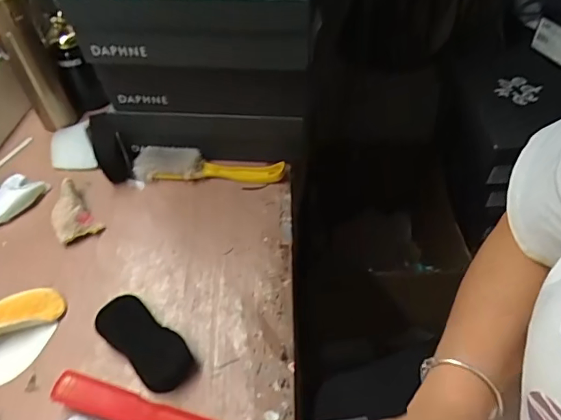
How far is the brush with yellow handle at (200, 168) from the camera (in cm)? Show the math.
Edge pixels: (132, 164), (286, 165)
Physical size ≈ 23.8 cm
Size in pixels = √((286 − 132)² + (165 − 164)²) = 154 px
Focal length ≈ 470 px
Distance from the camera = focal length × physical size / size in pixels = 470 × 23.8 / 154 = 72.6 cm
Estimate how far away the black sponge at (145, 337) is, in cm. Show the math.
Edge pixels: (109, 301), (183, 383)
Physical size ≈ 13.1 cm
Size in pixels = √((183 − 109)² + (383 − 301)²) = 110 px
Distance from the camera = focal length × physical size / size in pixels = 470 × 13.1 / 110 = 56.0 cm
